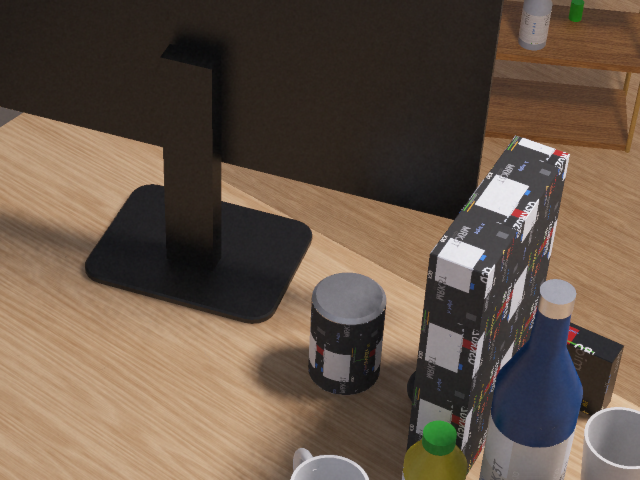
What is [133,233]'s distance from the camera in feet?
5.753

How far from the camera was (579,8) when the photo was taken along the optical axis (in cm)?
327.3

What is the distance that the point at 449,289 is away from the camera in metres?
1.342

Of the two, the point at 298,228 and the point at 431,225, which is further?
the point at 431,225

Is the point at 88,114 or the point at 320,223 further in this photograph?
the point at 320,223

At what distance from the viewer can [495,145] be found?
3324mm

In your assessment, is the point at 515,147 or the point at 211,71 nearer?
the point at 515,147

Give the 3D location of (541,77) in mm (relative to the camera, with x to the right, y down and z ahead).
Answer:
(496, -364, 3514)

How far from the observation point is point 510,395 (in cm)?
134.3

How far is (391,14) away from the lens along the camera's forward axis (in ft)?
4.774

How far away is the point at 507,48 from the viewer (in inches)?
126.53

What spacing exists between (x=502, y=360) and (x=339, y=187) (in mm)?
259

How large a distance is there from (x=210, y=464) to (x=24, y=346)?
0.252 m

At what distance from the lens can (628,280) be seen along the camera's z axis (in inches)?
119.20

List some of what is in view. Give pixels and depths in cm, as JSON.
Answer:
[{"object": "can", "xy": [346, 333], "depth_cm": 153.3}, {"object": "monitor", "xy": [257, 109], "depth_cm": 158.1}]

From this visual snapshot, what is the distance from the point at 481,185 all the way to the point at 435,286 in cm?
11.1

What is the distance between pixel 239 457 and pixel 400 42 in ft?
1.414

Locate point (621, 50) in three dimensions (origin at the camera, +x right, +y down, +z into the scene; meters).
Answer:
(0.620, -0.390, 3.225)
